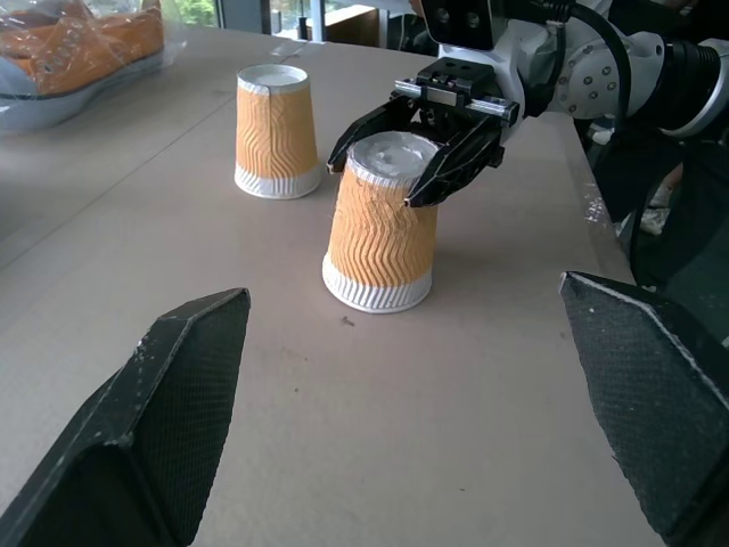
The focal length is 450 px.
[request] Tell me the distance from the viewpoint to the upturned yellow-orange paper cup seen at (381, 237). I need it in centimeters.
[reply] About 24.6 cm.
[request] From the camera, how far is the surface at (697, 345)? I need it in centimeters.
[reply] The camera is 6.5 cm from the surface at (697, 345).
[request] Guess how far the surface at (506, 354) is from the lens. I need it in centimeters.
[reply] Looks like 24.7 cm.
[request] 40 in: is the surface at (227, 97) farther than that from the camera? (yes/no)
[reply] No.
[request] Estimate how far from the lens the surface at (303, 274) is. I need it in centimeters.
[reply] Roughly 28.7 cm from the viewpoint.
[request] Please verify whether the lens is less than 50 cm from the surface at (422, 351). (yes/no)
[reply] Yes.
